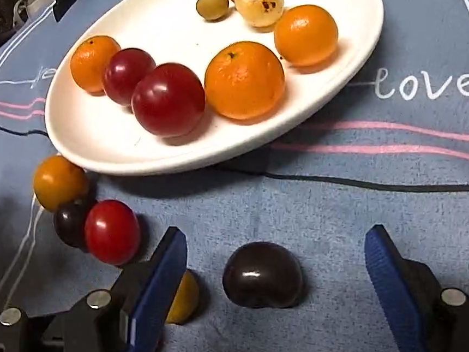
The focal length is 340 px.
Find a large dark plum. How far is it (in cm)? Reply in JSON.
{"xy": [263, 275], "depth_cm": 11.8}
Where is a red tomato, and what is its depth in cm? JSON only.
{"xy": [112, 231], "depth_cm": 14.0}
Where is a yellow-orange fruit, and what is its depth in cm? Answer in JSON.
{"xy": [59, 182], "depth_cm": 16.2}
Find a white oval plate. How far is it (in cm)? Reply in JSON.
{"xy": [173, 30], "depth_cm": 27.5}
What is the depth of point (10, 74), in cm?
34.2
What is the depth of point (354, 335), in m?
0.113
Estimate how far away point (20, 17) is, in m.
0.764
